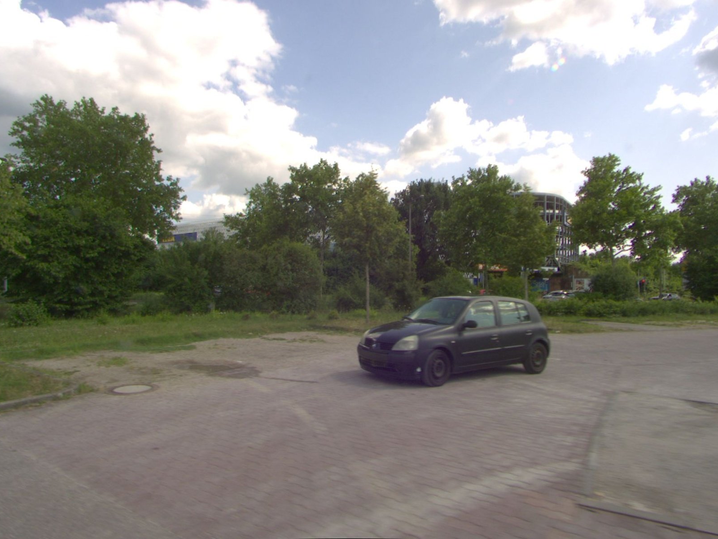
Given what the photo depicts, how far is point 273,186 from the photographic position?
32.1 metres

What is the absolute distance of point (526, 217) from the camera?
20.2m

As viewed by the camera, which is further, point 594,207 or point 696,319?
point 594,207

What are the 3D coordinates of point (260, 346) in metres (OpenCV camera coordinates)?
(-2.53, 1.91, 11.29)

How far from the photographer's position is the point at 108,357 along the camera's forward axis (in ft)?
29.5

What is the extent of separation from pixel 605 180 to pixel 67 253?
42962mm

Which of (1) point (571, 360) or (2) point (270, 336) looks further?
(2) point (270, 336)

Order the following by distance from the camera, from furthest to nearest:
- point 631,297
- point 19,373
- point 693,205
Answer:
point 693,205 > point 631,297 > point 19,373

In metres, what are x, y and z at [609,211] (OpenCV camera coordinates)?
(23.05, -5.12, 41.27)

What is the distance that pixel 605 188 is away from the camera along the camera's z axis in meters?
41.9

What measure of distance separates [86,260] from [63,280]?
4.15ft

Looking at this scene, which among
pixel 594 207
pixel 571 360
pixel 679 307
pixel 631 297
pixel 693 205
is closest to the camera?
pixel 571 360

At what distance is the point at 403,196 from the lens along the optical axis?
6794cm

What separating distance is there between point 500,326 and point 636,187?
4589 cm

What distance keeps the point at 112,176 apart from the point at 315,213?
522 inches

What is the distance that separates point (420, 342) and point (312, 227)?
23.8 meters

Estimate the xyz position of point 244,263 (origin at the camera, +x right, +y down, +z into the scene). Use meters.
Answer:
(-5.78, -0.28, 22.12)

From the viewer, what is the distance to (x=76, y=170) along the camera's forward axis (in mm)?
25109

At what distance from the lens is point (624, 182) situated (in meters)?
43.7

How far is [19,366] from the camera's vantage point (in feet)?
23.4

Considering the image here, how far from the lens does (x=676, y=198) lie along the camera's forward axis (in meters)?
50.2

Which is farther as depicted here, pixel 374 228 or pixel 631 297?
pixel 631 297

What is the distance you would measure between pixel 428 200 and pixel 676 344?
162 feet
